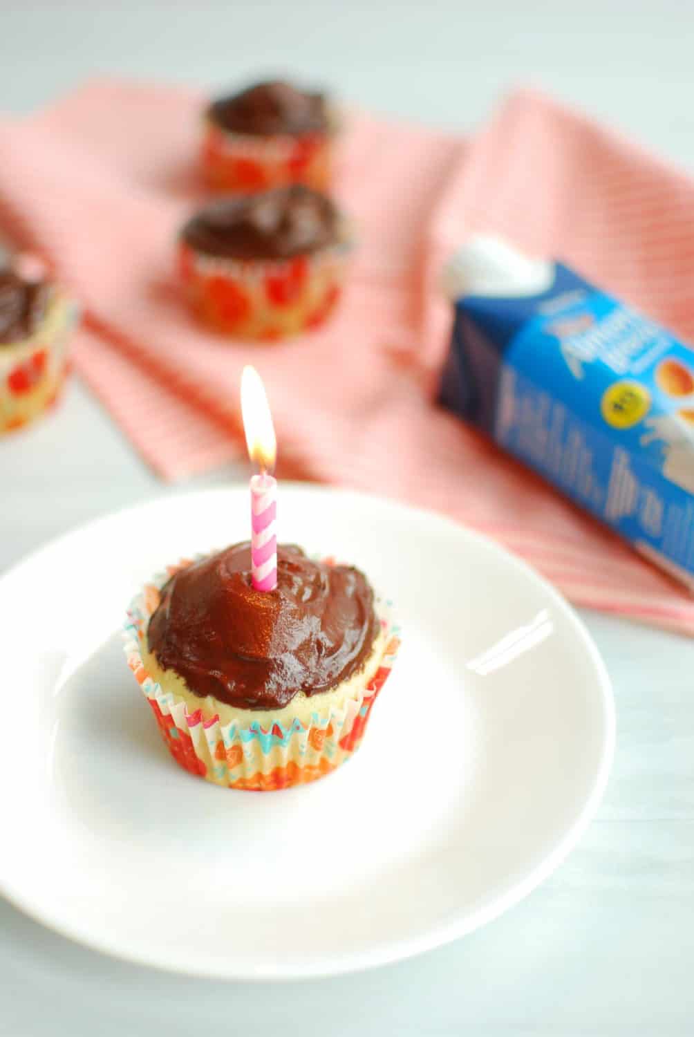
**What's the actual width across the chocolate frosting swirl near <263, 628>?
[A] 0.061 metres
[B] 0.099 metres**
A

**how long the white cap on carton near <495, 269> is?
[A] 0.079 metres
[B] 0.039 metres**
B

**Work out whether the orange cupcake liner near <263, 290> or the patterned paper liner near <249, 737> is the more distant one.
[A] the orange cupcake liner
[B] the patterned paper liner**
A

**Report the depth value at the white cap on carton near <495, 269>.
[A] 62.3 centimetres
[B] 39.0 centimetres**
A

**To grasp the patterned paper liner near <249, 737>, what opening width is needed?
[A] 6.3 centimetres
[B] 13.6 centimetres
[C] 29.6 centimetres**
A

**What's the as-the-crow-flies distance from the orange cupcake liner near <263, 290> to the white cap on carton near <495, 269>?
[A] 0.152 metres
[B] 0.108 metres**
B

